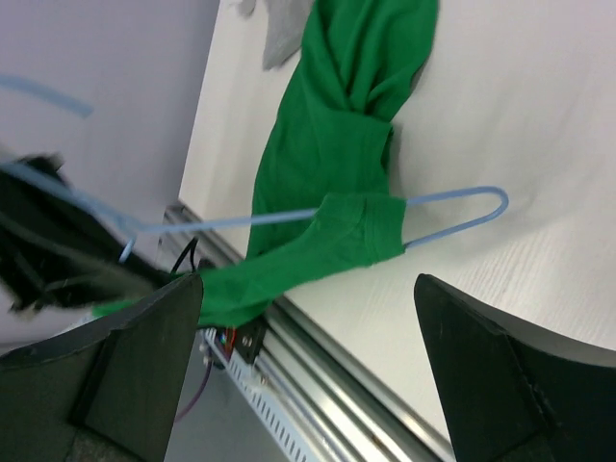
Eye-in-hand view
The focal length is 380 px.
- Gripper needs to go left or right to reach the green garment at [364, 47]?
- right
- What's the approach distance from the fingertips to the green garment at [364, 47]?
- about 0.290 m
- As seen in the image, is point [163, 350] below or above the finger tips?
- below
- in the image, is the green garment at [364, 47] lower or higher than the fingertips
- higher
